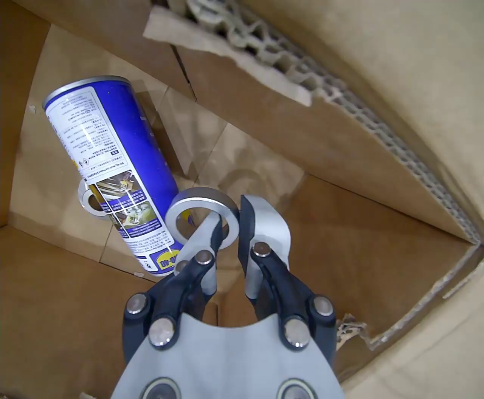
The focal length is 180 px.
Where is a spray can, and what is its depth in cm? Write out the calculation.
Position in the image: (112, 158)
Edge pixels: (90, 192), (162, 156)
Apparent size = sqrt((162 - 90)**2 + (192 - 156)**2) = 80 px
Physical size ~ 5.9 cm
Depth = focal length * physical size / apparent size = 180 * 5.9 / 80 = 13.3 cm
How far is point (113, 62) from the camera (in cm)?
15.7
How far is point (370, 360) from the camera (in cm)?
9.5
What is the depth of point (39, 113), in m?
0.164
